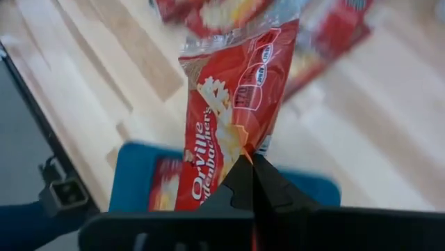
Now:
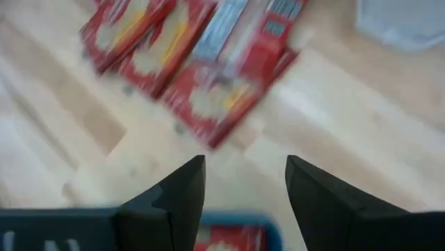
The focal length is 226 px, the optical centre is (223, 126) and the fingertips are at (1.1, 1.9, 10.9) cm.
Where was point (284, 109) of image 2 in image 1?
[346, 82]
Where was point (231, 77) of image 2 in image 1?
[304, 44]
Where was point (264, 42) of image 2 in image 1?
[344, 13]
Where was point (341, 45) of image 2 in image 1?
[416, 29]
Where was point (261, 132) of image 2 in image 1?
[321, 100]
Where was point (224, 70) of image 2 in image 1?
[299, 36]
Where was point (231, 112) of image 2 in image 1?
[297, 77]
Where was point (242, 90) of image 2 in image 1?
[311, 58]
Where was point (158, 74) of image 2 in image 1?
[226, 30]
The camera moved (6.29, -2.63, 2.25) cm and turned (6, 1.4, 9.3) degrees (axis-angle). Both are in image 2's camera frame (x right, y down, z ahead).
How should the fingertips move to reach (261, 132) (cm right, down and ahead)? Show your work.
Same point in image 1: (321, 100)
Lens distortion: small
Without the rotation = (321, 100) rotated by (-6, -1.4, -9.3) degrees = (310, 109)
Parallax in x = 310 - 261 = 49 px
Pixels from centre = 310 - 223 = 87 px
Depth = (focal length · move right - pixels from centre · move ahead) / parallax = (226 · 6.29 - 87 · 2.25) / 49 = (1421.54 - 195.75) / 49 = 1225.79 / 49 = 25.0 cm
Right of the camera = (x - centre x) · depth / focal length = (261 - 223) · 25.0 / 226 = 4.2 cm
Down from the camera = (y - centre y) · depth / focal length = (132 - 126) · 25.0 / 226 = 0.7 cm
Offset = (right, down, depth) - fingertips = (4.2, 0.7, 25.0) - (1.1, 1.9, 10.9) = (3.1, -1.2, 14.1) cm
Would closing now pinch that exact spot? no
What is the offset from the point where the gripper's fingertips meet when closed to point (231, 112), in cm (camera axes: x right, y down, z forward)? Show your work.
Same point in image 1: (297, 77)
Lens distortion: small
Without the rotation = (297, 77) rotated by (-6, -1.4, -9.3) degrees = (283, 91)
Parallax in x = 283 - 231 = 52 px
Pixels from centre = 283 - 223 = 60 px
Depth = (focal length · move right - pixels from centre · move ahead) / parallax = (226 · 6.29 - 60 · 2.25) / 52 = (1421.54 - 135) / 52 = 1286.54 / 52 = 24.7 cm
Right of the camera = (x - centre x) · depth / focal length = (231 - 223) · 24.7 / 226 = 0.9 cm
Down from the camera = (y - centre y) · depth / focal length = (112 - 126) · 24.7 / 226 = -1.5 cm
Offset = (right, down, depth) - fingertips = (0.9, -1.5, 24.7) - (1.1, 1.9, 10.9) = (-0.2, -3.4, 13.8) cm
Would closing now pinch that exact spot? no
